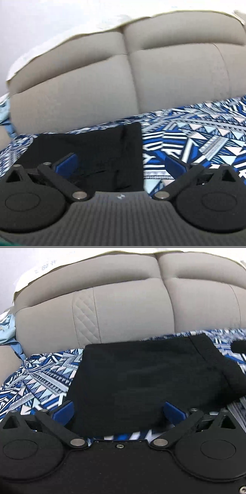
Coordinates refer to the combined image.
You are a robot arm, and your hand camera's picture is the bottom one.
The z-distance from the camera to the grey upholstered sofa at <132, 310> is 0.471 meters.
The depth of the point at <90, 277> exceeds that of the point at <20, 406> by 0.201 meters.
A string stretched from the point at <86, 318> to the grey upholstered sofa at <132, 310> would measure 0.166 meters.
The point at <170, 258> lies at roughly 0.437 meters from the camera.
The distance of the point at <158, 259> from the point at <236, 330> is about 0.490 meters.
The point at <86, 318> sits 0.471 meters from the camera.
The scene depth at the point at <158, 259> is 0.455 meters.
The point at <236, 330> is at a depth of 0.491 meters.
